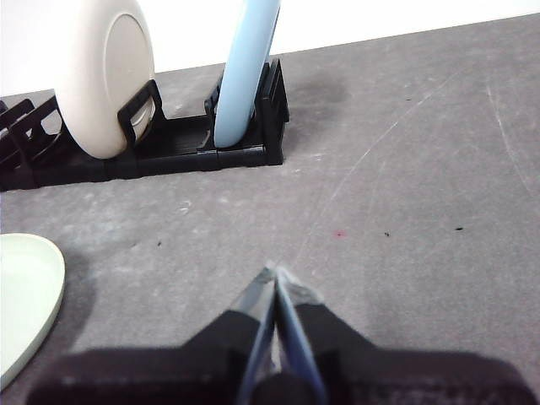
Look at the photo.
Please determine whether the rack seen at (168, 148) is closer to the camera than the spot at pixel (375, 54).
Yep
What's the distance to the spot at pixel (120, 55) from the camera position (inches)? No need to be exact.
15in
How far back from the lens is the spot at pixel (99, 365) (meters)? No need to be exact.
0.05m
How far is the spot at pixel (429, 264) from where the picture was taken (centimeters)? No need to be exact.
27cm
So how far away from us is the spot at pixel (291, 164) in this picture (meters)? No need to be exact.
0.40m
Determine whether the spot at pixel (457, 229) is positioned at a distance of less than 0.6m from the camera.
Yep
